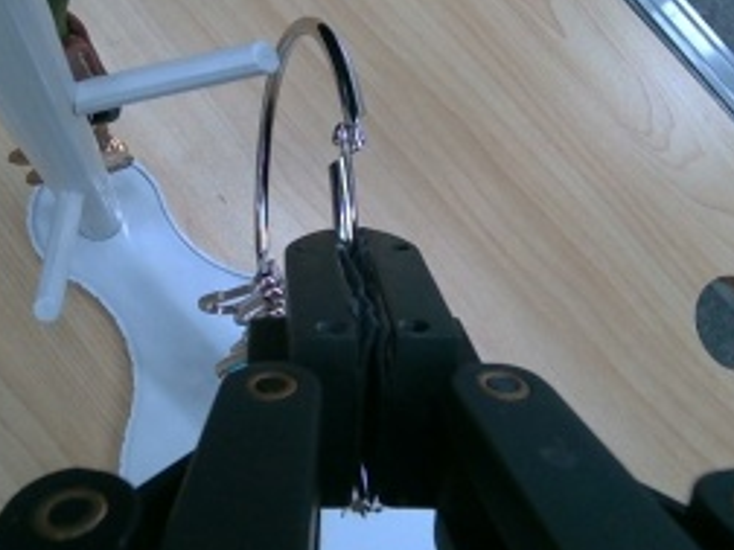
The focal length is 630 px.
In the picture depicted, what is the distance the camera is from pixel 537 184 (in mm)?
329

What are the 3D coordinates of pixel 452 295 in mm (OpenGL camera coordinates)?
(40, -9, -309)

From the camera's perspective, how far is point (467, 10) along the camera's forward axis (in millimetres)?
334

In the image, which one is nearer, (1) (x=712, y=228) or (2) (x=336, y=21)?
(2) (x=336, y=21)

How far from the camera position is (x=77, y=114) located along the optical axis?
145 millimetres

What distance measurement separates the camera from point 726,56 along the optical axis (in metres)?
1.127

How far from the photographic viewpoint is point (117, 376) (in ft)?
0.861

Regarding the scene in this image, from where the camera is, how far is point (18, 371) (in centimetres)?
25.2

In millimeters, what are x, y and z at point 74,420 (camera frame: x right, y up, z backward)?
(-123, -62, -255)

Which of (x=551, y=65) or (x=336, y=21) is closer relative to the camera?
(x=336, y=21)

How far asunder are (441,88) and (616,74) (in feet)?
0.328

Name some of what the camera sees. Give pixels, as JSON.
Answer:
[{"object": "metal key ring", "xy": [304, 146]}]

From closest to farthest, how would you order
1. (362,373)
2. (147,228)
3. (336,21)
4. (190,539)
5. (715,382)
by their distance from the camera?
1. (190,539)
2. (362,373)
3. (147,228)
4. (336,21)
5. (715,382)

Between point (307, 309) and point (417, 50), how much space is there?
266 millimetres

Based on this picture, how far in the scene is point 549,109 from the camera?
1.106ft

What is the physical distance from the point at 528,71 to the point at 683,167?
97 millimetres

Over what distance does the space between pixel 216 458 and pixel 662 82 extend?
36.5 centimetres

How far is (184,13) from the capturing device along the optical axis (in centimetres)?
29.3
